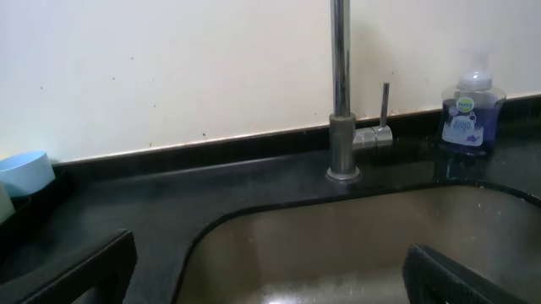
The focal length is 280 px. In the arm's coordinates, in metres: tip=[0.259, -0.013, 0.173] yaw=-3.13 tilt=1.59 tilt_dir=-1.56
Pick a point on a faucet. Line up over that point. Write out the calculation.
Faucet: pixel (340, 94)
Spot straight below the gripper: below the image
Gap right in the image ≈ 0.086 m
Gap up in the image ≈ 0.307 m
Image right, in the arm's axes = (cos(yaw), sin(yaw)) = (cos(-3.13), sin(-3.13)) = (-1.000, -0.012)
Image up, in the arm's axes = (-sin(yaw), cos(yaw)) = (0.012, -1.000)
Move = gap right × image right + gap up × image up = 0.086 × (-1.000, -0.012) + 0.307 × (0.012, -1.000) = (-0.082, -0.308) m
Target = tip + move = (0.259, -0.013) + (-0.082, -0.308) = (0.177, -0.321) m
Distance to move = √((-0.082)² + (-0.308)²) = 0.319 m
Lined up to begin with (within 0.02 m)? 0.319 ≥ 0.02, so no
